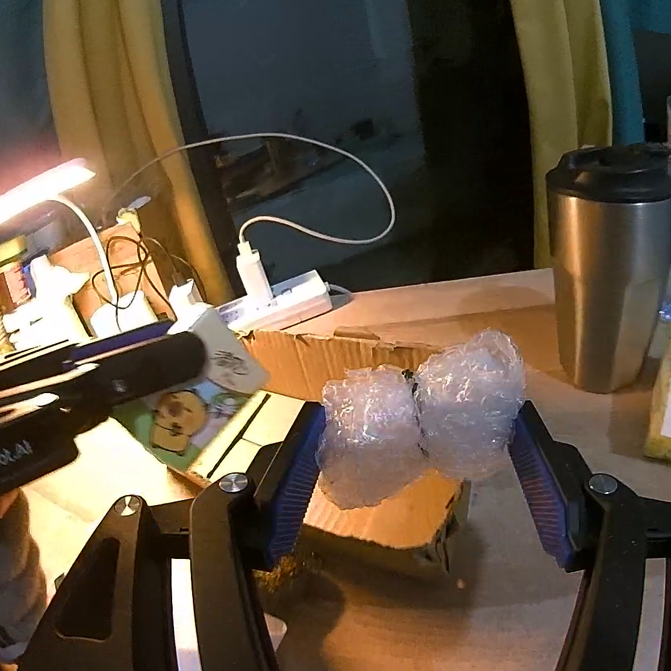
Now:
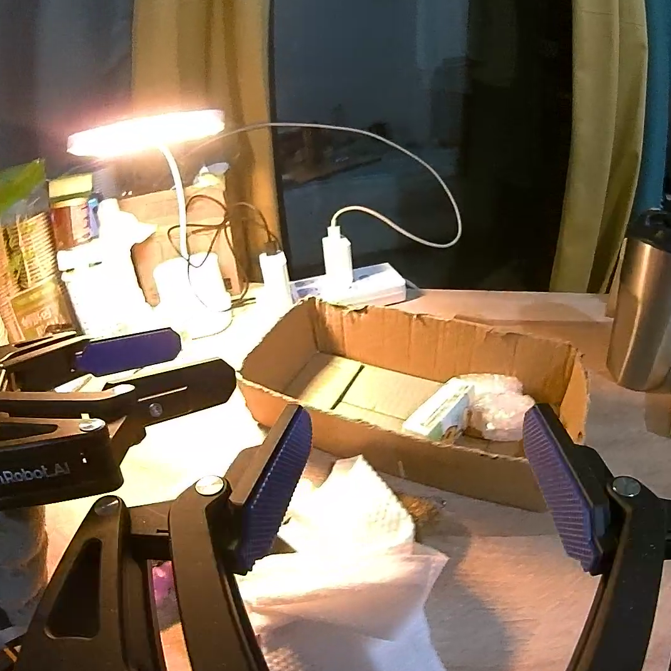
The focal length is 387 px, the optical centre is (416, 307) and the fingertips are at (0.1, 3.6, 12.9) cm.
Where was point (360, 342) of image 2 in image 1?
[259, 368]
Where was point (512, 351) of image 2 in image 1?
[404, 367]
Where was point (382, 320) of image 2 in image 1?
[269, 344]
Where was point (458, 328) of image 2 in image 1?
[341, 347]
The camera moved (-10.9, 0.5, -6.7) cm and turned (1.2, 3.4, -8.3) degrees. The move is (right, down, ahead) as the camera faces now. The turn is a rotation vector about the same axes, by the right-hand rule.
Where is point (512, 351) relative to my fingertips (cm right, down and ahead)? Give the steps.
In image 1: (404, 367)
Lens distortion: small
Corrected for the turn = (404, 367) rotated by (-1.2, -3.4, 8.3) degrees = (372, 372)
Shift in x = 372 - 512 = -140 px
Pixels from centre = 372 - 416 = -44 px
Depth = (focal length × move right - pixels from centre × move ahead) / shift = (387 × (-10.9) - (-44) × (-6.7)) / (-140) = (-4218.3 - 294.8) / (-140) = -4513.1 / (-140) = 32.2 cm
Right of the camera ≈ 8.3 cm
Down from the camera ≈ 3.8 cm
From the fingertips = (right, down, depth) - fingertips = (8.3, 3.8, 32.2) - (0.1, 3.6, 12.9) = (8.2, 0.2, 19.3) cm
Between the fingers? no
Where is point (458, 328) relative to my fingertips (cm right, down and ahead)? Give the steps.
In image 1: (341, 347)
Lens distortion: small
Corrected for the turn = (341, 347) rotated by (-1.2, -3.4, 8.3) degrees = (311, 343)
Shift in x = 311 - 458 = -147 px
Pixels from centre = 311 - 416 = -105 px
Depth = (focal length × move right - pixels from centre × move ahead) / shift = (387 × (-10.9) - (-105) × (-6.7)) / (-147) = (-4218.3 - 703.5) / (-147) = -4921.8 / (-147) = 33.5 cm
Right of the camera = (x - centre x) × depth / focal length = (458 - 416) × 33.5 / 387 = 3.6 cm
Down from the camera = (y - centre y) × depth / focal length = (328 - 307) × 33.5 / 387 = 1.8 cm
From the fingertips = (right, down, depth) - fingertips = (3.6, 1.8, 33.5) - (0.1, 3.6, 12.9) = (3.5, -1.8, 20.6) cm
Between the fingers? no
